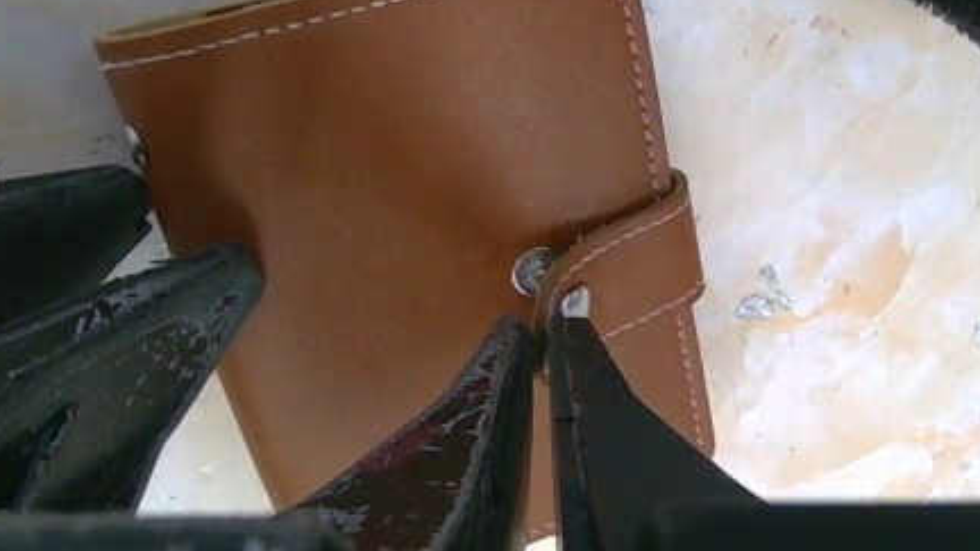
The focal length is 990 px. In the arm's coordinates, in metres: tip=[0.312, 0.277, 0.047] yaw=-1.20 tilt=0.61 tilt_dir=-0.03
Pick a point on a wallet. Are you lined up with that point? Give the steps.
Wallet: at (398, 121)
Spot straight below the gripper: (524, 297)
Gap right in the picture: about -0.019 m
Gap up in the picture: about 0.030 m
Picture right, in the arm's axes = (cos(yaw), sin(yaw)) = (cos(-1.20), sin(-1.20)) = (0.362, -0.932)
Picture up, in the arm's axes = (-sin(yaw), cos(yaw)) = (0.932, 0.362)
Move = gap right * picture right + gap up * picture up = -0.019 * (0.362, -0.932) + 0.030 * (0.932, 0.362) = (0.021, 0.029) m
Target = tip + move = (0.312, 0.277) + (0.021, 0.029) = (0.333, 0.306) m
Distance to move = sqrt(0.021^2 + 0.029^2) = 0.036 m
Lined up (within 0.02 m)? 0.036 >= 0.02, so no
